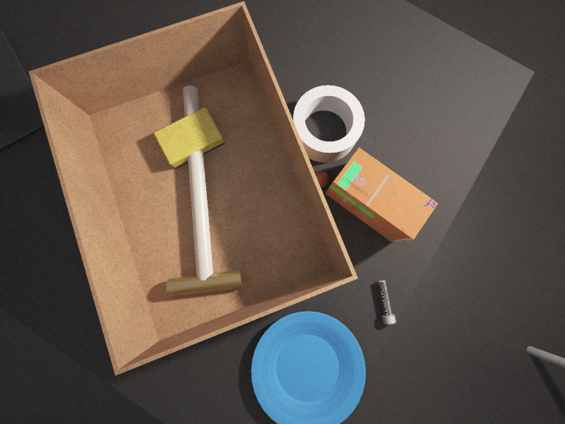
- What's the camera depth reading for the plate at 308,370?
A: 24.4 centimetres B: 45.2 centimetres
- B
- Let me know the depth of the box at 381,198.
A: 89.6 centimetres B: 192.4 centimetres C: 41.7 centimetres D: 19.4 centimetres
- C
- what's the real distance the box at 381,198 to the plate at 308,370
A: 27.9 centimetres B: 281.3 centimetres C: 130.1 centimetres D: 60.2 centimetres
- A
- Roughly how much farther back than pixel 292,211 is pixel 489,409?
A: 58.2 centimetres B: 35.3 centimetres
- A
